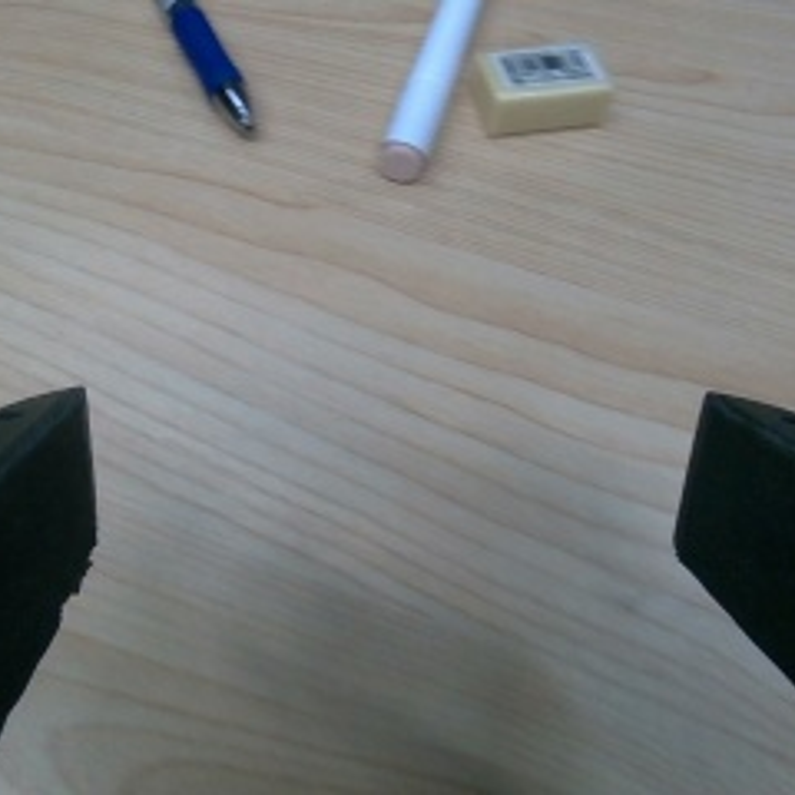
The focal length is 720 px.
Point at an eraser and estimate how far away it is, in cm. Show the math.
Position in the image: (544, 87)
Edge pixels: (474, 96), (612, 81)
Apparent size = sqrt((612 - 474)^2 + (96 - 81)^2) = 139 px
Real size: about 3.6 cm
Depth = focal length * real size / apparent size = 720 * 3.6 / 139 = 18.6 cm
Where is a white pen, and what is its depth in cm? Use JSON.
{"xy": [428, 87], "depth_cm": 19.1}
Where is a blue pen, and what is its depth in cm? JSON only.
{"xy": [207, 54], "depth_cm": 20.4}
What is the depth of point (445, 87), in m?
0.193
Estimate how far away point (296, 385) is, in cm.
15.4
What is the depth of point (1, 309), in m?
0.168
